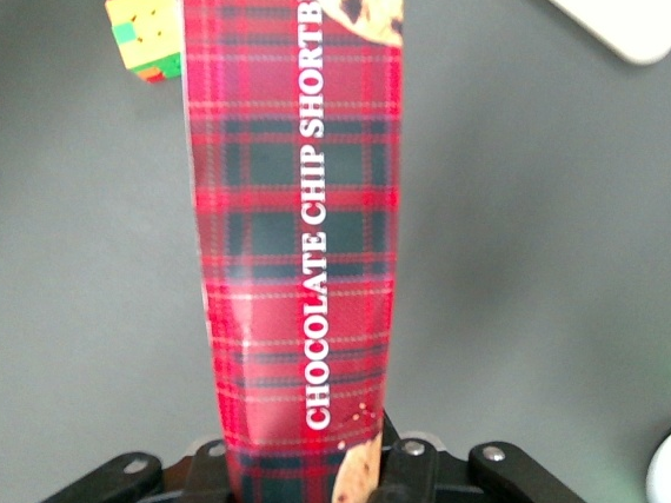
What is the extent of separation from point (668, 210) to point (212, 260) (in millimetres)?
557

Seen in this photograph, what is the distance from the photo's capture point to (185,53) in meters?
0.078

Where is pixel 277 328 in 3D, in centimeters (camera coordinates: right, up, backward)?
(-1.0, -1.4, -8.1)

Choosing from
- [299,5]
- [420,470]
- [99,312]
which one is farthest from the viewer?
[99,312]

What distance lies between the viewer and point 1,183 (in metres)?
0.449

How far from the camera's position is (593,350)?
492mm

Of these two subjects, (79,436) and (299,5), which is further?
(79,436)

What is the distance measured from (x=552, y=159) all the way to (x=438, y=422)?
0.305m

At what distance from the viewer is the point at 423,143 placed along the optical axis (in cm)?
46.5

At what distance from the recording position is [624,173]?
0.478 m

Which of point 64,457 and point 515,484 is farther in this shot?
point 64,457

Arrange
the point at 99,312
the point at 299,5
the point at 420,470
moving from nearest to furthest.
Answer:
the point at 299,5 < the point at 420,470 < the point at 99,312

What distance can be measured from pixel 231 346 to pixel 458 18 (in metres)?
0.474

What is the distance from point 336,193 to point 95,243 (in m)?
0.447

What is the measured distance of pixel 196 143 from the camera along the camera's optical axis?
0.078 metres

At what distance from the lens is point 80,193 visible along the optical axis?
453 mm

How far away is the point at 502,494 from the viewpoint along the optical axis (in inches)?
3.72

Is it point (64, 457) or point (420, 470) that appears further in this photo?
point (64, 457)

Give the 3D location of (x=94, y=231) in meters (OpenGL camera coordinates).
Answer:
(-0.239, 0.020, -0.457)

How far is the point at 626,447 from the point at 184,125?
0.594 m

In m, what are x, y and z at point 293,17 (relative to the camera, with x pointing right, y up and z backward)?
(-0.007, 0.039, -0.076)

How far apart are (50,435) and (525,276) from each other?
0.522m

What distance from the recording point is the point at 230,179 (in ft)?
0.256
